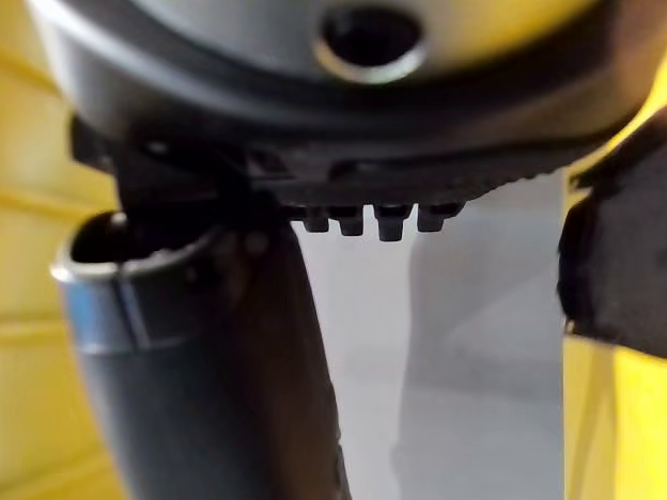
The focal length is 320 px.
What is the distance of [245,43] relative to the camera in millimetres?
43

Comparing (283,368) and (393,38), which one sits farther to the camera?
(283,368)

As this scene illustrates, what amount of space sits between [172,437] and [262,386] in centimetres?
2.4

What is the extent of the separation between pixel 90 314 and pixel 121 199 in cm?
2.8

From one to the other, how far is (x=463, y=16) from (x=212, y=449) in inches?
3.53

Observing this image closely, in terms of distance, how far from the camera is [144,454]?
0.075 meters

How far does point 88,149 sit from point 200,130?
1.53 inches

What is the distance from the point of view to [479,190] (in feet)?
0.245

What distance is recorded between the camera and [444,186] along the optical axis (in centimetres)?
6.6

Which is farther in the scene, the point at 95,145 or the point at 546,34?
the point at 95,145

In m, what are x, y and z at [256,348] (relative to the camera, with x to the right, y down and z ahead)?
(-0.017, 0.021, 0.069)

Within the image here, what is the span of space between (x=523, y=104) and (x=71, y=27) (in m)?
0.062

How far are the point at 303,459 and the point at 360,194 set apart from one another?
6.5 centimetres

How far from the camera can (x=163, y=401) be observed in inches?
2.77

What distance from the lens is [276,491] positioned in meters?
0.074

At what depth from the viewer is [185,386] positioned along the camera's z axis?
0.068 m

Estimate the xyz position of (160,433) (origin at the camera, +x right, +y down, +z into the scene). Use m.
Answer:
(-0.039, 0.041, 0.073)

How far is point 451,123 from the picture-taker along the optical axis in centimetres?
4.7

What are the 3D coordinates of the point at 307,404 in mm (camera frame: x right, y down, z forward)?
(-6, 38, 78)

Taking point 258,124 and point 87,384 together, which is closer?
point 258,124

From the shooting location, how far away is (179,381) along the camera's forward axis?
0.067 m
